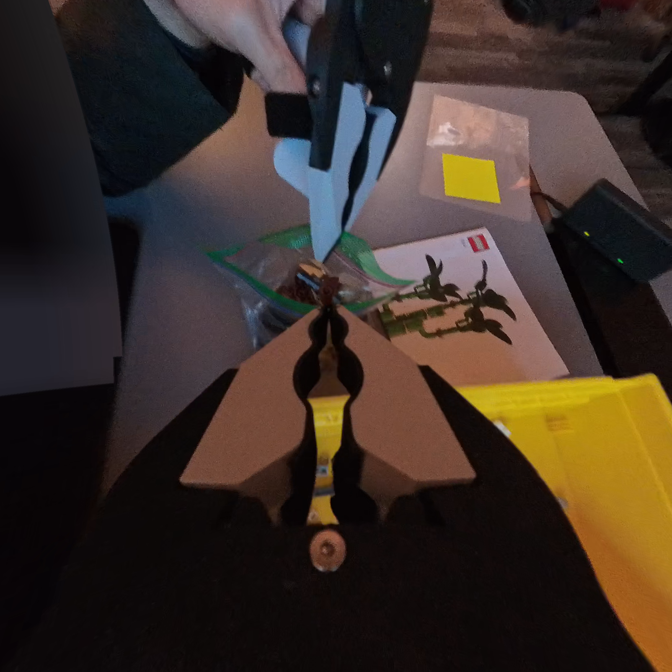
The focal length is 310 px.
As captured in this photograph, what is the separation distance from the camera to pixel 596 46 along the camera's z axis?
78.96 inches

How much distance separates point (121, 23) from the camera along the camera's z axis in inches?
7.75

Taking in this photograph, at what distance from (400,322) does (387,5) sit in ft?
0.788

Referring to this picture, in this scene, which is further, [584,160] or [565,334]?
[584,160]

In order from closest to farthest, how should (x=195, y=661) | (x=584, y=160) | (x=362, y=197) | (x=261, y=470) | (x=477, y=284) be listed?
1. (x=195, y=661)
2. (x=261, y=470)
3. (x=362, y=197)
4. (x=477, y=284)
5. (x=584, y=160)

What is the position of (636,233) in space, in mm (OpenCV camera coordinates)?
(349, -119, 362)

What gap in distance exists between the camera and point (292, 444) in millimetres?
72

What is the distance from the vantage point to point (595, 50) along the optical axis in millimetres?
1985

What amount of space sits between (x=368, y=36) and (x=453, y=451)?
187 mm

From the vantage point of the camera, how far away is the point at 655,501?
22.7cm

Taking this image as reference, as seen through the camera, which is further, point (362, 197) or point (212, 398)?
point (362, 197)

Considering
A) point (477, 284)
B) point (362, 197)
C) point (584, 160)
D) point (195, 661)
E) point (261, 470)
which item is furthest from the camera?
point (584, 160)

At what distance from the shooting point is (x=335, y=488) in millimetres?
267

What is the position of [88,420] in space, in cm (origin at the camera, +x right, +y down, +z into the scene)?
(-20.5, 7.0, 25.4)

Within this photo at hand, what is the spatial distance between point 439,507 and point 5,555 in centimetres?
31.6

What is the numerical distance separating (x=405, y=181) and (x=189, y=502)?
1.457 feet

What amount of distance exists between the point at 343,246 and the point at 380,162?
0.061 m

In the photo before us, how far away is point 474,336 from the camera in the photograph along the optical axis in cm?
33.9

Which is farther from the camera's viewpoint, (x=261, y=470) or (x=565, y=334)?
(x=565, y=334)

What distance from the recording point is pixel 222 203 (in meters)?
0.367

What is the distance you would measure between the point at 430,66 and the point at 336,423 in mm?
2237

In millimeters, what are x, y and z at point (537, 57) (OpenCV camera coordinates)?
(1222, -1685, 1882)

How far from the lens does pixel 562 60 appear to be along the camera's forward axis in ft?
6.236
